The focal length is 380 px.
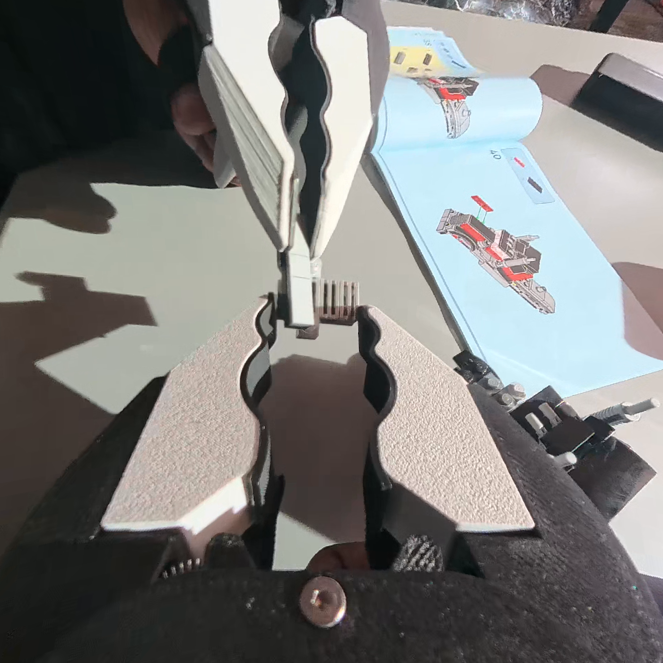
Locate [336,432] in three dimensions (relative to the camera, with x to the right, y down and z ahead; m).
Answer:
(0.002, 0.047, 0.173)

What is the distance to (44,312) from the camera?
18.0 cm

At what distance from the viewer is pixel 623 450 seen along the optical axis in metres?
0.131

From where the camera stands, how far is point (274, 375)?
0.182m

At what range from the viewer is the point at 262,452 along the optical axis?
7.5cm

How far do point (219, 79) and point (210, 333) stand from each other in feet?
0.354

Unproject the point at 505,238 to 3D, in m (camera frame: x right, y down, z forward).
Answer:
(0.112, -0.060, 0.251)

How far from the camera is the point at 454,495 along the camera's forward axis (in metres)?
0.069

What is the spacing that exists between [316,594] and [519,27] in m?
0.544

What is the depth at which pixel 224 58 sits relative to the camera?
11.9 cm

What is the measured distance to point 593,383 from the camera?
0.681 feet

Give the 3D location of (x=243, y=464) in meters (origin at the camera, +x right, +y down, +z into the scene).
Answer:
(-0.017, 0.026, 0.072)

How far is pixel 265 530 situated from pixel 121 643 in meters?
0.112

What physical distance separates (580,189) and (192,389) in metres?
0.319

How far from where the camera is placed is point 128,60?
214 mm

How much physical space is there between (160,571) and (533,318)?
223 millimetres

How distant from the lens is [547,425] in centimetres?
14.0

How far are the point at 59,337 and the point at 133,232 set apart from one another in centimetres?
7.0
